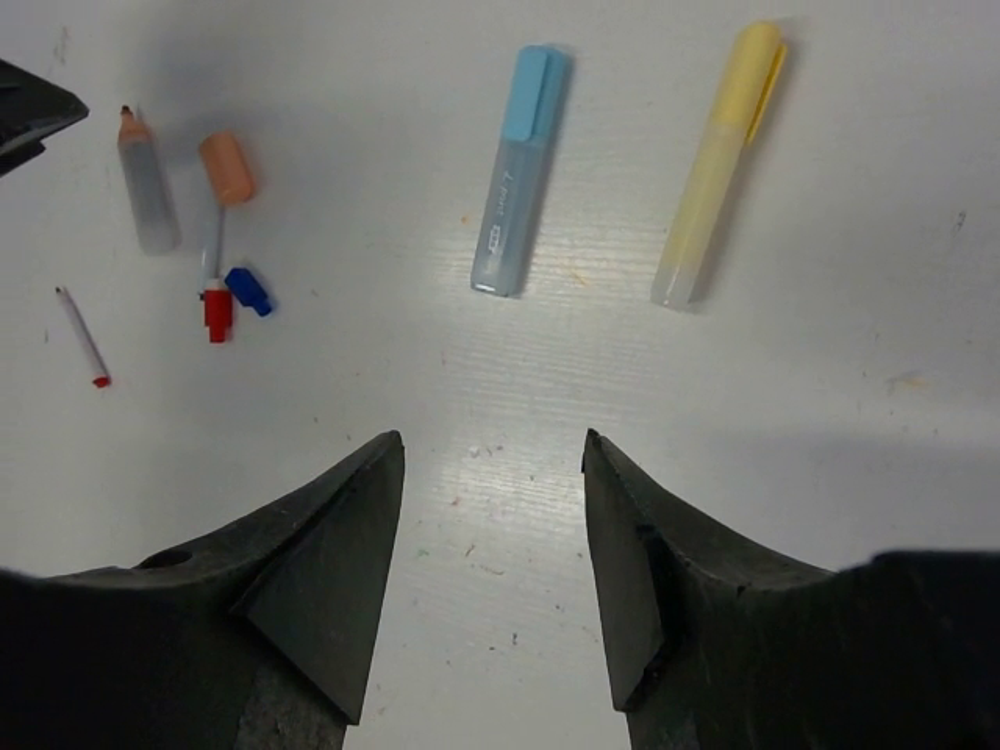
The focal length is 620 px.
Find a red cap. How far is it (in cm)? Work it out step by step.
Position in the image: (216, 297)
Opposite edges: (217, 289), (217, 342)
Apparent span = 342 - 289 = 53 px
Actual span ≈ 3.4 cm
Depth = focal length × actual span / apparent span = 620 × 3.4 / 53 = 39.8 cm
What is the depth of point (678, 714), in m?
0.070
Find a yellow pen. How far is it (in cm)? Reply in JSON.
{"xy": [755, 58], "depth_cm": 24.0}
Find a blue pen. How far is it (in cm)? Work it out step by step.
Position in the image: (533, 105)
Opposite edges: (493, 292), (546, 48)
Apparent span = √((546 - 493)² + (292 - 48)²) = 250 px
Actual span ≈ 11.4 cm
Depth = focal length × actual span / apparent span = 620 × 11.4 / 250 = 28.3 cm
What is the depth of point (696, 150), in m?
0.270
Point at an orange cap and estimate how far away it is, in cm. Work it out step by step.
Position in the image: (230, 178)
Opposite edges: (212, 134), (241, 202)
Apparent span = √((241 - 212)² + (202 - 134)²) = 74 px
Actual span ≈ 4.3 cm
Depth = focal length × actual span / apparent span = 620 × 4.3 / 74 = 36.0 cm
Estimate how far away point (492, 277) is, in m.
0.305
